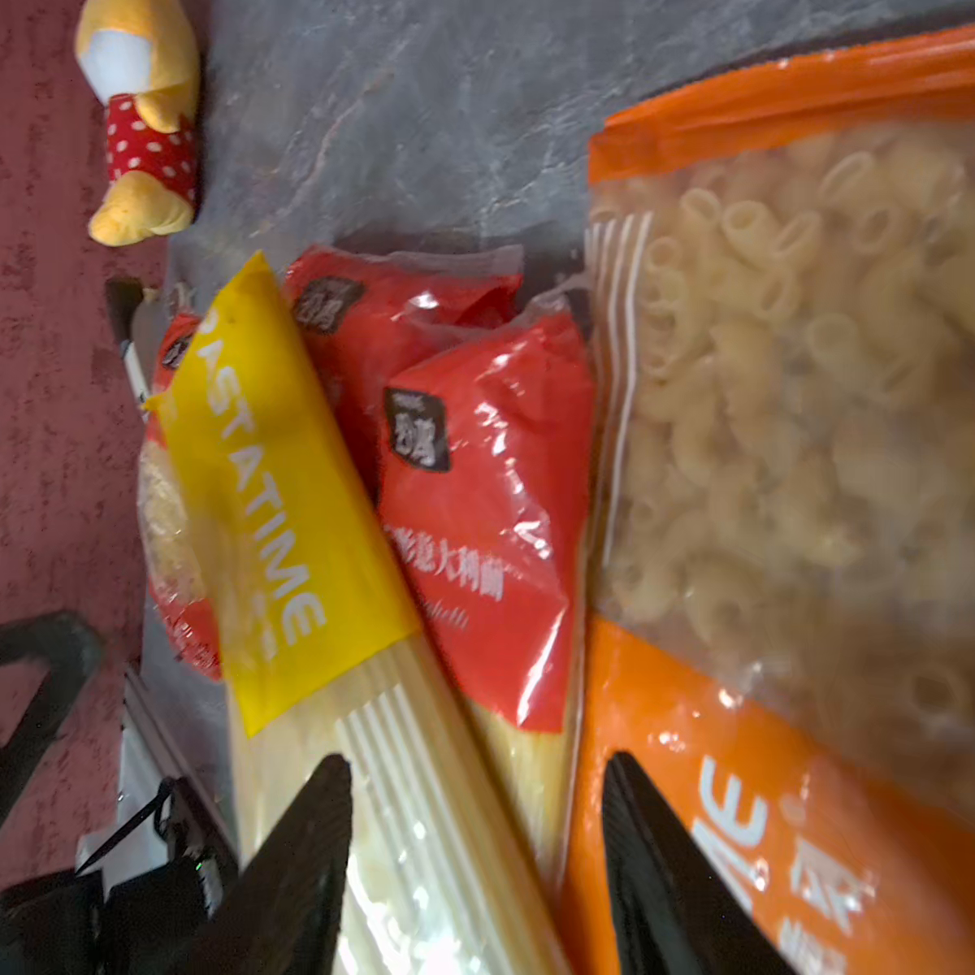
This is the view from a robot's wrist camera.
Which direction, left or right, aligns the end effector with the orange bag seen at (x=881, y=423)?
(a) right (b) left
(a) right
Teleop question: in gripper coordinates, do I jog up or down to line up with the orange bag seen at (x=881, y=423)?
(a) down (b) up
(b) up
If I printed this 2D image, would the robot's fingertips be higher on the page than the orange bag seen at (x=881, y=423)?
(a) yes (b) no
(b) no
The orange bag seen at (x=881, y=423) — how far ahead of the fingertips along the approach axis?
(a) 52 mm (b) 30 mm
(b) 30 mm
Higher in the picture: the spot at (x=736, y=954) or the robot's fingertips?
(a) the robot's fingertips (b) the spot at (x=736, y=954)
(a) the robot's fingertips
